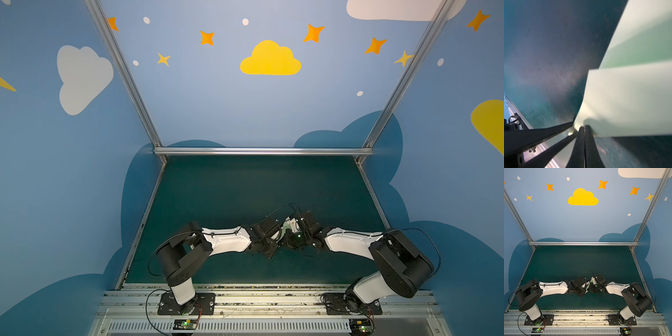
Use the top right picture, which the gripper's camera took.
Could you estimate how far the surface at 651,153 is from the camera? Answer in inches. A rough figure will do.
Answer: It's roughly 3 in from the lens.
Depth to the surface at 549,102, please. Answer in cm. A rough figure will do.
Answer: Estimated at 17 cm.
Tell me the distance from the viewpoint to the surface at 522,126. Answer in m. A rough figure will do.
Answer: The camera is 0.36 m from the surface at 522,126.
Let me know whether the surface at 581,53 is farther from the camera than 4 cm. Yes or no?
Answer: Yes.
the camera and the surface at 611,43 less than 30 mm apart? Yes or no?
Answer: No.
